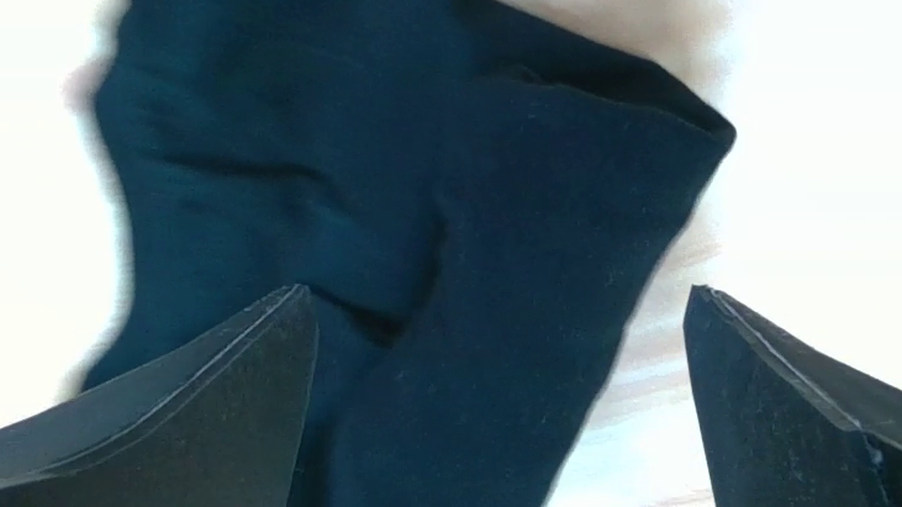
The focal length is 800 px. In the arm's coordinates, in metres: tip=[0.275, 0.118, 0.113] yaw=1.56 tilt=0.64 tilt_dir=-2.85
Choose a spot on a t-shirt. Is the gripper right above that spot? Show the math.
T-shirt: pixel (407, 204)
Where the gripper would land: (557, 214)
Gap right in the image: about -0.051 m
Gap up in the image: about -0.006 m
Image right, in the arm's axes = (cos(yaw), sin(yaw)) = (cos(1.56), sin(1.56)) = (0.011, 1.000)
Image up, in the arm's axes = (-sin(yaw), cos(yaw)) = (-1.000, 0.011)
Move = gap right * image right + gap up * image up = -0.051 * (0.011, 1.000) + (-0.006) * (-1.000, 0.011) = (0.005, -0.051) m
Goal = tip + move = (0.275, 0.118) + (0.005, -0.051) = (0.280, 0.067) m
Length of the move = sqrt(0.005^2 + (-0.051)^2) = 0.051 m
Lined up (within 0.02 m)? 0.051 >= 0.02, so no
